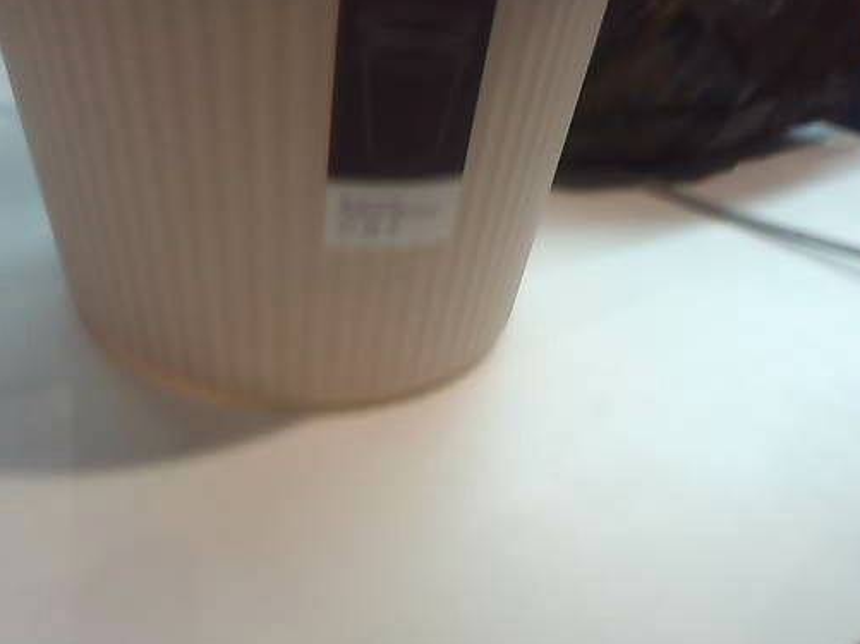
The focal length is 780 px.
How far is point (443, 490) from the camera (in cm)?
27.5
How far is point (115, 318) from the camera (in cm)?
28.2
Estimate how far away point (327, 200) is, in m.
0.232
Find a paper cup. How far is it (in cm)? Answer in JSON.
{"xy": [297, 181], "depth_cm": 22.6}
